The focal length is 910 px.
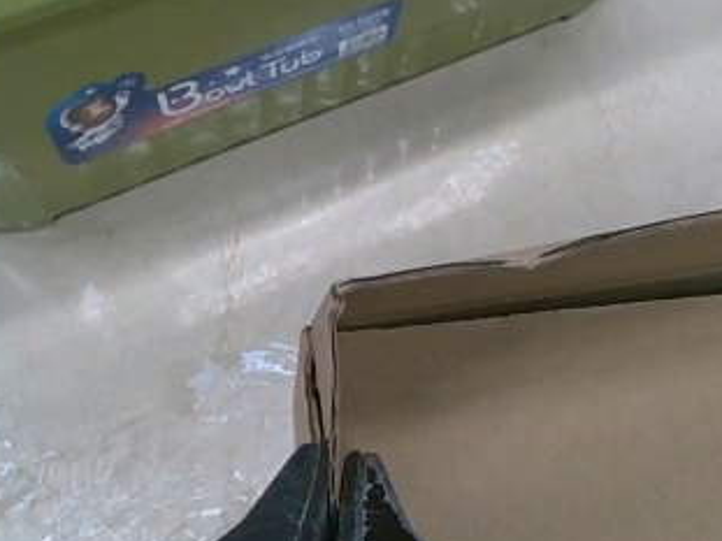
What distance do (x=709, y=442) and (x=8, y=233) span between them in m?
0.284

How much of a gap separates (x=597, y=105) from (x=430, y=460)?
0.273 meters

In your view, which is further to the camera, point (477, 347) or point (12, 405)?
point (12, 405)

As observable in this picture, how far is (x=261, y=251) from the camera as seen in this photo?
1.190 ft

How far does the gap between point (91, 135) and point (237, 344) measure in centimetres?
10.1

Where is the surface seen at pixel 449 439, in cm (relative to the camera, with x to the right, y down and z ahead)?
(1.6, 3.1, 16.2)

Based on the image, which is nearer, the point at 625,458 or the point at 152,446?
the point at 625,458

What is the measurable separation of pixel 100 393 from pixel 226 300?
0.059 metres

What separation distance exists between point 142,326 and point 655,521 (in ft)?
0.774

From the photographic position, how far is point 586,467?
0.534 ft

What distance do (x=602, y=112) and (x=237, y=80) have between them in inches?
6.85

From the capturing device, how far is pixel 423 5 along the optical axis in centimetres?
30.9

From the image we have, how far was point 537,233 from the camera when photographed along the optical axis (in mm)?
373

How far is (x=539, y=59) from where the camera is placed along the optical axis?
1.312 ft

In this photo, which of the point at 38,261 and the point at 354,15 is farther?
the point at 38,261

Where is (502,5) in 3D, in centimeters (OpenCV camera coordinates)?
(5.3, -9.8, 34.1)

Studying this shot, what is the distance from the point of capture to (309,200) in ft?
1.217

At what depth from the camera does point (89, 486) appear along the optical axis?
329 mm

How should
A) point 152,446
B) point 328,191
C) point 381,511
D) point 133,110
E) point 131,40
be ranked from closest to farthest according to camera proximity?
1. point 381,511
2. point 131,40
3. point 133,110
4. point 152,446
5. point 328,191

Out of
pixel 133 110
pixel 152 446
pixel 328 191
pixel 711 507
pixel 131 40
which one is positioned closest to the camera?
pixel 711 507

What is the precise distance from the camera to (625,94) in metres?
0.397

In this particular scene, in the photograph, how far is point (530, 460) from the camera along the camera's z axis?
0.532 ft

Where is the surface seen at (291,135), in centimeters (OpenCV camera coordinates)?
(-2.9, -5.5, 38.0)
